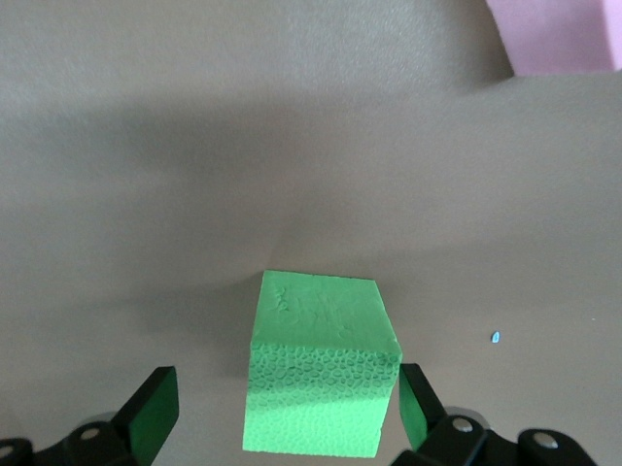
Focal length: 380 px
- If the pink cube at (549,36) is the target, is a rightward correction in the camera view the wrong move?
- No
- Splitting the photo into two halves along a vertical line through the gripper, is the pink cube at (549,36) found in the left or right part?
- Right
